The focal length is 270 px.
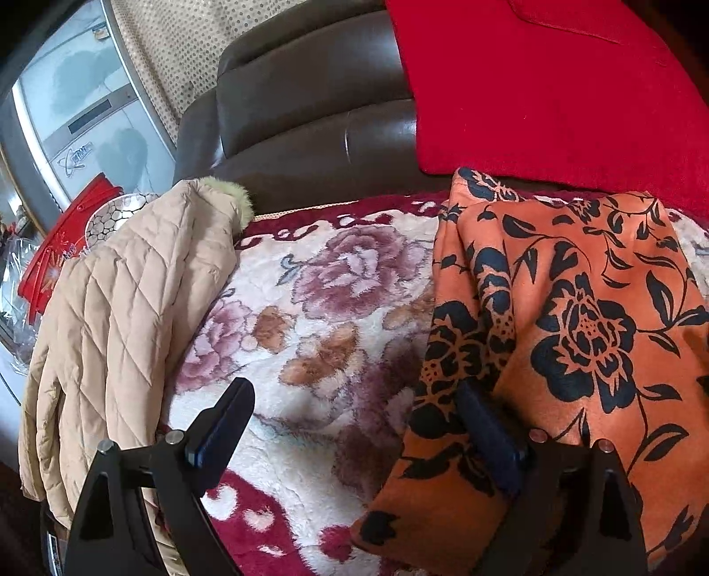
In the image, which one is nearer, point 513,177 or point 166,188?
point 513,177

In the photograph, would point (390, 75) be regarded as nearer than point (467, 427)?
No

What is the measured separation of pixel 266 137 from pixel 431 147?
1.169 feet

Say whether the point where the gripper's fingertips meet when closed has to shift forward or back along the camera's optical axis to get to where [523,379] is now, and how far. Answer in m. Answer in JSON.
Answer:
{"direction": "back", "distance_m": 0.046}

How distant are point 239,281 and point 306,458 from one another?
0.24 m

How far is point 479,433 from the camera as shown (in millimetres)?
81

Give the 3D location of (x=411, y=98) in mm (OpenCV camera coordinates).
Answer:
(90, -318, 327)

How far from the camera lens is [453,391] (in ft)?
0.36

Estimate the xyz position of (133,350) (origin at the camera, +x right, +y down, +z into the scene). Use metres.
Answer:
(-0.205, 0.043, 0.193)

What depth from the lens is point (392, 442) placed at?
0.454 feet

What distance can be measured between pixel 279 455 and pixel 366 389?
0.237 feet

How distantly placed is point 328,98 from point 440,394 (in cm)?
51.7

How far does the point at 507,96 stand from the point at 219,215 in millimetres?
487

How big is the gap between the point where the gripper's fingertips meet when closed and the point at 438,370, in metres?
0.04

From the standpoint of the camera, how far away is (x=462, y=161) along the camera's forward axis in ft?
1.04

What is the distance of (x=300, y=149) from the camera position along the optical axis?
39.5 centimetres

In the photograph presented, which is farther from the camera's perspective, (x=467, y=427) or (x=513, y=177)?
(x=513, y=177)

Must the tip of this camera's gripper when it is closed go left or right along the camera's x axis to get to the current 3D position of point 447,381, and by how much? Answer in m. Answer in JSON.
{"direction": "right", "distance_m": 0.043}

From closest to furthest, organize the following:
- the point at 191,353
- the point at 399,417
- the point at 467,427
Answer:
the point at 467,427 → the point at 399,417 → the point at 191,353

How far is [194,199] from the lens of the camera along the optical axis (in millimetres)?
348

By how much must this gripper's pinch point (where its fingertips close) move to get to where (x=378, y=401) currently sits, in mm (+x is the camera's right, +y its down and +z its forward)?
(16, 24, 28)

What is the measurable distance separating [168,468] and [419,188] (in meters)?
0.39

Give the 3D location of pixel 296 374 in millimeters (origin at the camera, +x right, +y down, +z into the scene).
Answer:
(-41, 51, 192)

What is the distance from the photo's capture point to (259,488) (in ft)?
0.46

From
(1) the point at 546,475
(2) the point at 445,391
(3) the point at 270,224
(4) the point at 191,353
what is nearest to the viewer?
(1) the point at 546,475

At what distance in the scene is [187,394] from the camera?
0.21 metres

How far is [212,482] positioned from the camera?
0.06 metres
